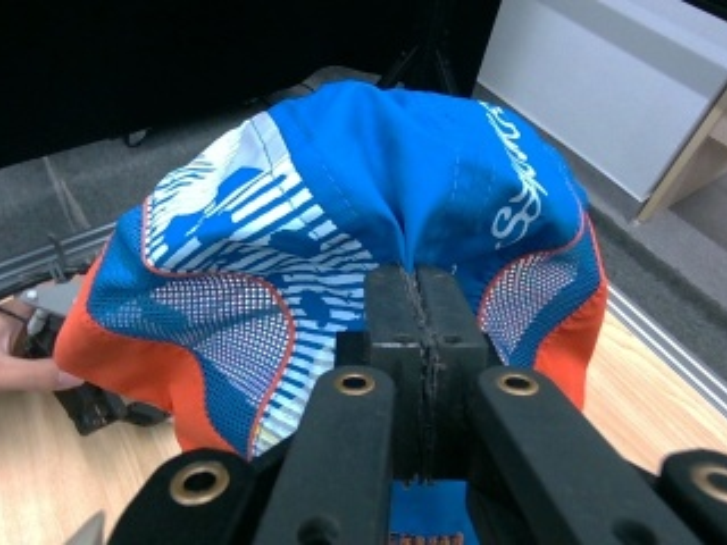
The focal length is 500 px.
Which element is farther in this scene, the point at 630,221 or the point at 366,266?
the point at 630,221

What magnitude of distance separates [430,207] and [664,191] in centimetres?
158.6

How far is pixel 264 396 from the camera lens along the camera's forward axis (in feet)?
0.46

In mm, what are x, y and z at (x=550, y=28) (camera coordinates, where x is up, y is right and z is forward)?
(737, 565, 1482)

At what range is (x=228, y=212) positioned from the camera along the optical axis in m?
0.12

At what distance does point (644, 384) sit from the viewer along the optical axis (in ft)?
1.62

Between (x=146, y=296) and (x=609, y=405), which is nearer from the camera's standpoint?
(x=146, y=296)

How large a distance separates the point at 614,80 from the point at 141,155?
1450 millimetres

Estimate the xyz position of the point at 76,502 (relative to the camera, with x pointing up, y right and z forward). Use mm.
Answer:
(-185, -230, 391)

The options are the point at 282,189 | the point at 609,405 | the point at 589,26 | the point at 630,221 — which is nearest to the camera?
the point at 282,189

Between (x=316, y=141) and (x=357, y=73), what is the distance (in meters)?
1.98

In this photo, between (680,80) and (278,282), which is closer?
(278,282)

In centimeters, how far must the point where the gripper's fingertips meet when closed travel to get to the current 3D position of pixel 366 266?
1.8

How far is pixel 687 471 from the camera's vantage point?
0.06 metres

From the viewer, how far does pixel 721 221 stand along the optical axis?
156.6 cm

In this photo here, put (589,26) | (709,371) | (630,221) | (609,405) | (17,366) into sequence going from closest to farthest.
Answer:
1. (17,366)
2. (609,405)
3. (709,371)
4. (589,26)
5. (630,221)

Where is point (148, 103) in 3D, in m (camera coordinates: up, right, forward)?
(0.504, -0.640, 1.463)

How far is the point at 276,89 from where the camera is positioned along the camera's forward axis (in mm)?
1722

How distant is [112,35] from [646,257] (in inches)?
62.65

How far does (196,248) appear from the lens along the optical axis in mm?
120

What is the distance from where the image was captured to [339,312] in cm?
13.3

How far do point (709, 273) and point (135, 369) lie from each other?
1662mm

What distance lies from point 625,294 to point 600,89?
599 millimetres

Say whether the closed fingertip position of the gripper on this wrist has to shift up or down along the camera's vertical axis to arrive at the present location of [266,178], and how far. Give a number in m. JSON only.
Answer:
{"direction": "up", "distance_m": 0.030}

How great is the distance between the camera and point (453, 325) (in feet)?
0.28

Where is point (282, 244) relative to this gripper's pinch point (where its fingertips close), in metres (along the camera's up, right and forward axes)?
(0.013, -0.028, 0.006)

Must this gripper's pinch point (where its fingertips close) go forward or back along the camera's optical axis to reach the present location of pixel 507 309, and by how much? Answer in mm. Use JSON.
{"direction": "forward", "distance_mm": 25}
